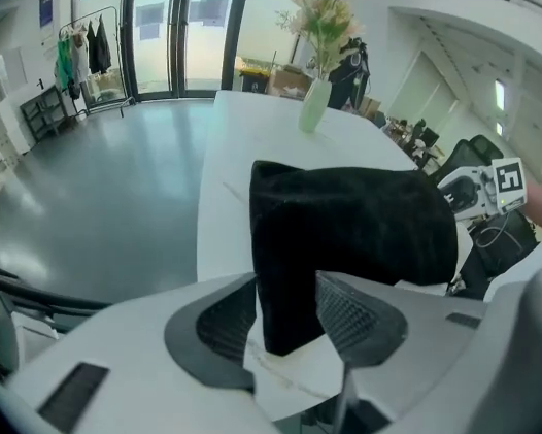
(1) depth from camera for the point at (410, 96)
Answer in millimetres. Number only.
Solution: 2119
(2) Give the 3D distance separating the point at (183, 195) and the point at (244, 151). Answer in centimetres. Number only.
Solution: 108.2
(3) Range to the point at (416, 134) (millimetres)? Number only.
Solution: 2409
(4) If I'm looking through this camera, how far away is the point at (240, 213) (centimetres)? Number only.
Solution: 19.0
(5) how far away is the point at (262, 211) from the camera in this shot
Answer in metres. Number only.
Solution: 0.178
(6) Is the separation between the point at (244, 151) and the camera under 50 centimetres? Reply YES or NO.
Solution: YES.
